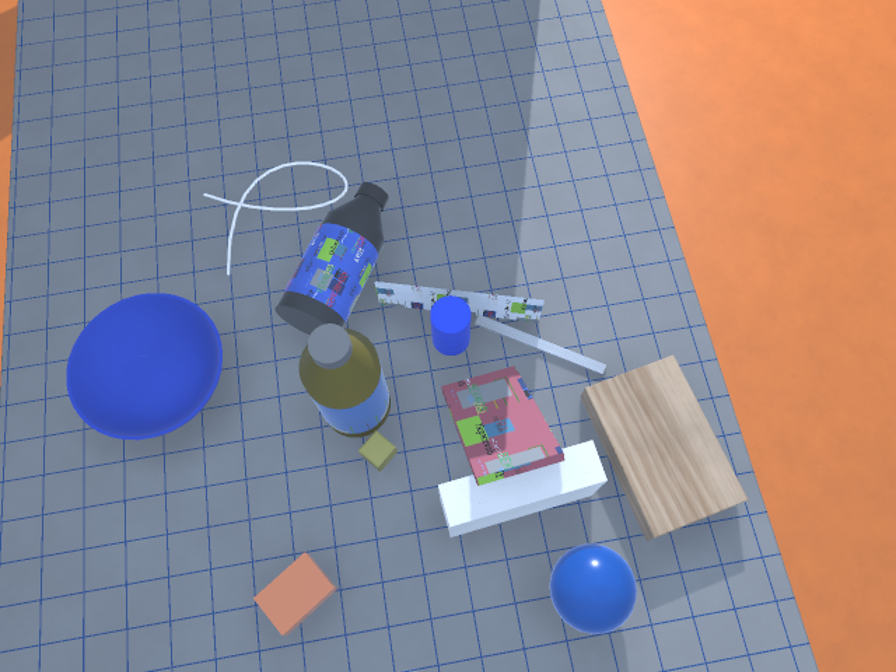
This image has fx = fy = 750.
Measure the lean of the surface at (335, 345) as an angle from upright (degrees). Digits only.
90
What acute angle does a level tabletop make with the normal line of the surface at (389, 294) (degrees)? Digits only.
0
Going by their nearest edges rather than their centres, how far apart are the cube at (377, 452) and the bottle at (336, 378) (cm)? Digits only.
0.5
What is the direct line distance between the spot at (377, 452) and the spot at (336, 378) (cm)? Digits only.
11.4
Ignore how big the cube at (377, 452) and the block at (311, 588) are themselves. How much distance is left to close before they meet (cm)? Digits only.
8.9
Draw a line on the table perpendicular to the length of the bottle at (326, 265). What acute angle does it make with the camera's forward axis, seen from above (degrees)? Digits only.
68
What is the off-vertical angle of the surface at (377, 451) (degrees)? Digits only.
89
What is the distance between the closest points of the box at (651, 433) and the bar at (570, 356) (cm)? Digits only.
1.1
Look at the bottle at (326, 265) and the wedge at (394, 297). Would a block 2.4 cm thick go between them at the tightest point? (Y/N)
N
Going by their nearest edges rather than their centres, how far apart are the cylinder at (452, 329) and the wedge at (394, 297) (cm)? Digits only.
0.8
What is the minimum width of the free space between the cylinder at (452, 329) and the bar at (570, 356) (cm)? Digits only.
0.8
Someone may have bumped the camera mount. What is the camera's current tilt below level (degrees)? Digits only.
69
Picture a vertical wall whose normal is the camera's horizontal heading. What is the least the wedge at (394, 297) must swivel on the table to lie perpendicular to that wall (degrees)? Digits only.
81
